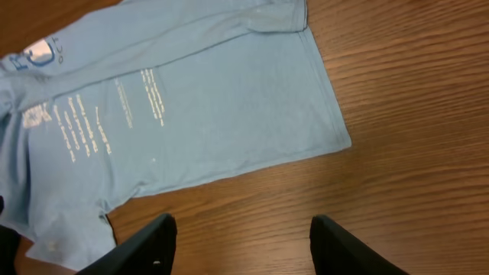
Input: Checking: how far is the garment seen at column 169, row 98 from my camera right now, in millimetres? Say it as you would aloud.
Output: three hundred ninety-five millimetres
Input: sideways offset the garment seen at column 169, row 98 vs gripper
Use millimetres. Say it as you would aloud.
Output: left: one hundred nineteen millimetres
